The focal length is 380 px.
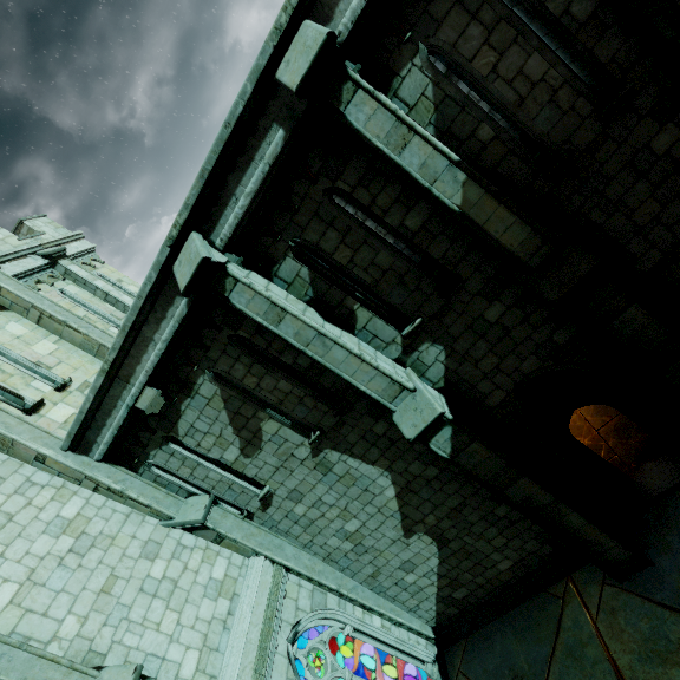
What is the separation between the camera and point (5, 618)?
5983 millimetres

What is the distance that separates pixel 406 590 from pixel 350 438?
4708 millimetres

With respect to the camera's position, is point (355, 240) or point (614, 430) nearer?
point (355, 240)

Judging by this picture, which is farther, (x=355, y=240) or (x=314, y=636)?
(x=314, y=636)

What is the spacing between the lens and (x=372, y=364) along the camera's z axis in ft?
21.4

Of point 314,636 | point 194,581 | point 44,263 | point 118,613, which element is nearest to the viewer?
point 118,613

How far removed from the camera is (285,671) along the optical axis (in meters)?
7.46

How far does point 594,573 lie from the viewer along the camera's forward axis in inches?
315

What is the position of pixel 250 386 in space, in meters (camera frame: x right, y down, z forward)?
(-1.75, 0.90, 7.43)

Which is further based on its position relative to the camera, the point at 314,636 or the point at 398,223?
the point at 314,636

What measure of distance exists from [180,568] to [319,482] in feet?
10.8

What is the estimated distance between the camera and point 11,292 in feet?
32.9

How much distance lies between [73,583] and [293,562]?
4.34 meters

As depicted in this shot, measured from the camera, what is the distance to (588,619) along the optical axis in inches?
302

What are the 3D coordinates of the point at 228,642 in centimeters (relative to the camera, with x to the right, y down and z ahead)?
(-211, 571, 728)

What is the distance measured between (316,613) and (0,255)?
42.9 ft

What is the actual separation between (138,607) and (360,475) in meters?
4.74

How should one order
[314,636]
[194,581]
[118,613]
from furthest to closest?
[314,636] → [194,581] → [118,613]

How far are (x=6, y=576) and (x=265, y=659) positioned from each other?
15.5 feet

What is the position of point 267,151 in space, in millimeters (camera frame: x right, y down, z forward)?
(-1043, -2720, 5348)

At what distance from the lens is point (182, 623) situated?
23.6 ft

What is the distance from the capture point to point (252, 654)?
7.20 meters

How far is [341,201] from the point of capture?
8652mm
